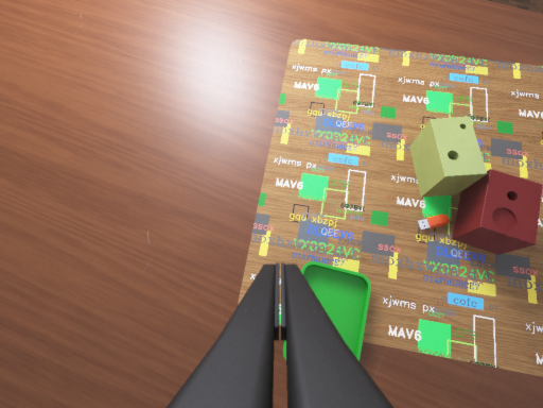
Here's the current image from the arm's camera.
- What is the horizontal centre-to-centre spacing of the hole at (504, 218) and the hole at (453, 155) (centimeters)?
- 8.6 cm.
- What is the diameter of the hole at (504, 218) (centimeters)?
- 2.5 cm.
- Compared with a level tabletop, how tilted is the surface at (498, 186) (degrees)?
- 0 deg.
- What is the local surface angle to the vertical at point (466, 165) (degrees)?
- 90 deg.
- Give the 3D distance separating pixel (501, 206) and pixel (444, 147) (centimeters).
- 8.8 cm.
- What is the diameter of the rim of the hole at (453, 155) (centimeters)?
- 1.2 cm.
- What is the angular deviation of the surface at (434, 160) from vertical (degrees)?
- 0 deg.
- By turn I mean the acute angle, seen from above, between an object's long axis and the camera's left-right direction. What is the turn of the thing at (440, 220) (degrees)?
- 14 deg.
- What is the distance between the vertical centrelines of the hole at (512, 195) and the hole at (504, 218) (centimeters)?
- 3.0 cm.
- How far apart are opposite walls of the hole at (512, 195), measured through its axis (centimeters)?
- 1.1 cm.
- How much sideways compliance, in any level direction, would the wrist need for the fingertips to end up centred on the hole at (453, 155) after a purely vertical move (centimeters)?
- 24.9 cm.
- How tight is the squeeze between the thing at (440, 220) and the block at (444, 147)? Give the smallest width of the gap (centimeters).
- 2.6 cm.
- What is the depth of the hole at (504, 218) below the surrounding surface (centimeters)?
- 0.4 cm.
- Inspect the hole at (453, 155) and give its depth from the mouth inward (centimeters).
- 1.2 cm.
